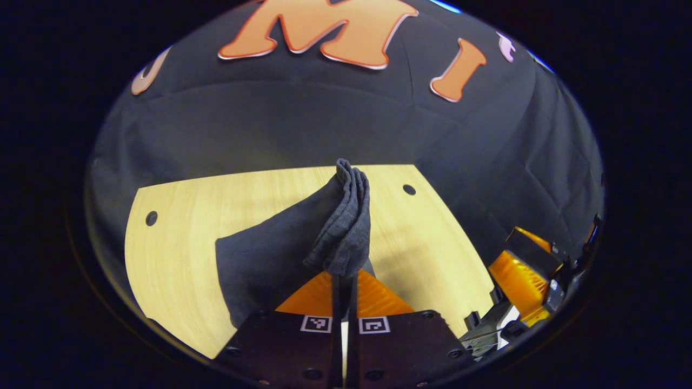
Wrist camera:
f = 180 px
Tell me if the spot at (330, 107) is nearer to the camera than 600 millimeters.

Yes

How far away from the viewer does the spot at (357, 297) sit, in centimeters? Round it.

Its depth is about 9 centimeters.

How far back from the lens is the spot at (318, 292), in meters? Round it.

Around 0.10 meters.

